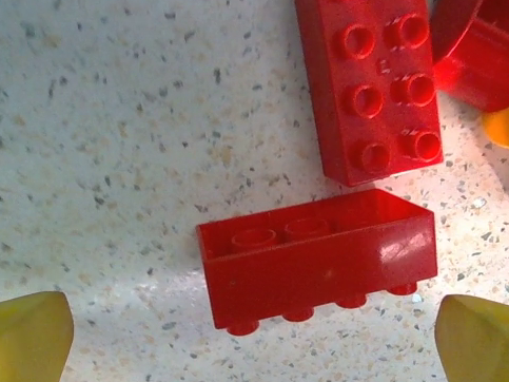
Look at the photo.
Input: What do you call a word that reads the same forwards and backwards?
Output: A palindrome
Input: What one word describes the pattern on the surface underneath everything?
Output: Speckled
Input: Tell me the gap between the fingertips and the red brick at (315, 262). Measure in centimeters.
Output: 2.4cm.
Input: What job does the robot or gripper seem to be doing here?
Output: It seems to be getting ready to pick up a toy brick.
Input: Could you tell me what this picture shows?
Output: Red toy building bricks lie on a pale speckled surface, with yellowish gripper fingertips at the lower corners and part of another red object at the upper right.
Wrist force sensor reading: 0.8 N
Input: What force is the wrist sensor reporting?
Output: The wrist sensor reports a force of 0.8 N.
